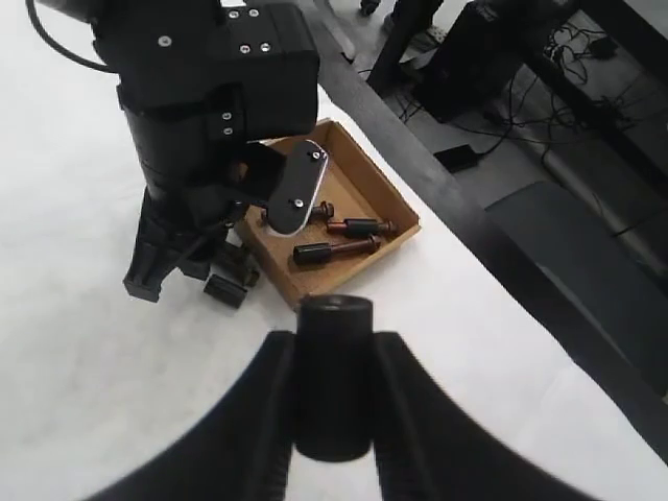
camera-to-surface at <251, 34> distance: 254 millimetres.
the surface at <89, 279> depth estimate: 417 millimetres.
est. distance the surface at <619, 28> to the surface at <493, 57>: 555 millimetres.
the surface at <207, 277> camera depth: 412 millimetres.
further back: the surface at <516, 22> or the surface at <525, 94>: The surface at <525, 94>.
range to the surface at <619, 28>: 1082 millimetres.
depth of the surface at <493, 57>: 1616 millimetres.
